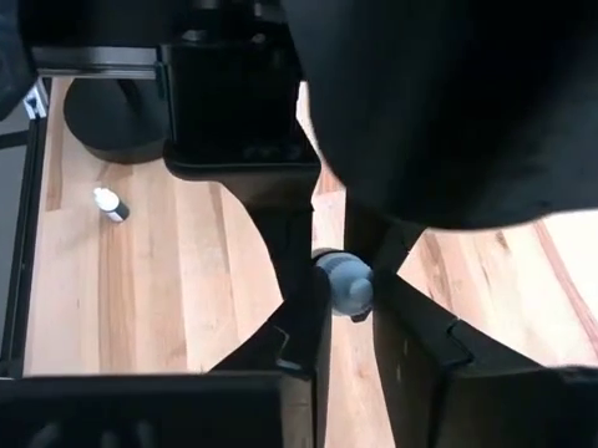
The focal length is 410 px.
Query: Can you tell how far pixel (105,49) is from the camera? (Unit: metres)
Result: 0.083
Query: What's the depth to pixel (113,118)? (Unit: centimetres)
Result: 44.3
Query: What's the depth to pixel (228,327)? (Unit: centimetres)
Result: 36.1
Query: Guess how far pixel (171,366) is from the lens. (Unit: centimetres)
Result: 35.0
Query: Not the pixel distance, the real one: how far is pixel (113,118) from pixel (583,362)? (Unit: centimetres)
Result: 50.8
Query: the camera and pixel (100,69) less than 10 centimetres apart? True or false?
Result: True
